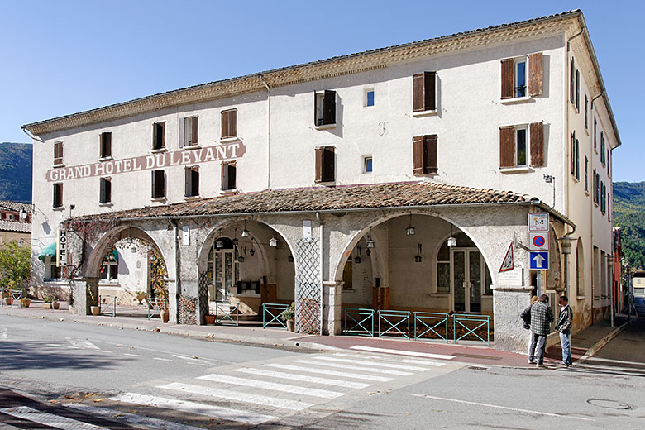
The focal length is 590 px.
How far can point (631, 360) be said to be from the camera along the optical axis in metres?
15.4

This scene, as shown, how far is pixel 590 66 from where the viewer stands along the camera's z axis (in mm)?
22156

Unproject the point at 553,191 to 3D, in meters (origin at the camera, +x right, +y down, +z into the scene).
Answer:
(7.25, -0.74, 18.45)

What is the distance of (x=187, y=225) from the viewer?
21203 millimetres

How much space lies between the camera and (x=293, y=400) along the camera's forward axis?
29.5ft

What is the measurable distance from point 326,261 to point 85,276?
11549 millimetres

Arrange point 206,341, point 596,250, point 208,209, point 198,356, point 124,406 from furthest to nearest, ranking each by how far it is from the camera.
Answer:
1. point 596,250
2. point 208,209
3. point 206,341
4. point 198,356
5. point 124,406

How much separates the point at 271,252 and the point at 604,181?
17.3 m

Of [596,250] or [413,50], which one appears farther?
[596,250]

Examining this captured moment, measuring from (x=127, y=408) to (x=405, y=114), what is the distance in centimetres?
1557

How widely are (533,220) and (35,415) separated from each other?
37.8ft

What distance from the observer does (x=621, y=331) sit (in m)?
23.6

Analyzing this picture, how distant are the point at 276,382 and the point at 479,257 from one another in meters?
12.6

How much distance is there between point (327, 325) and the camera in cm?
1839

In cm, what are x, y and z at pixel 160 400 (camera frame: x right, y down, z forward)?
(-244, 280, 886)

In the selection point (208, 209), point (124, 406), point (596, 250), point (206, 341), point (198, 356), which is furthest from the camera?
point (596, 250)

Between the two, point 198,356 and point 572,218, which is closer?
point 198,356

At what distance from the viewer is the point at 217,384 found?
33.6 ft

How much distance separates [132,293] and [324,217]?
1517cm

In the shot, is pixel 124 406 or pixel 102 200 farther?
pixel 102 200

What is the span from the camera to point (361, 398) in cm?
919

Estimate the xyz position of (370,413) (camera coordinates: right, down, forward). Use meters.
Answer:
(0.67, 2.77, 8.23)

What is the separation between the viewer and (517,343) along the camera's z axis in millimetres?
15086
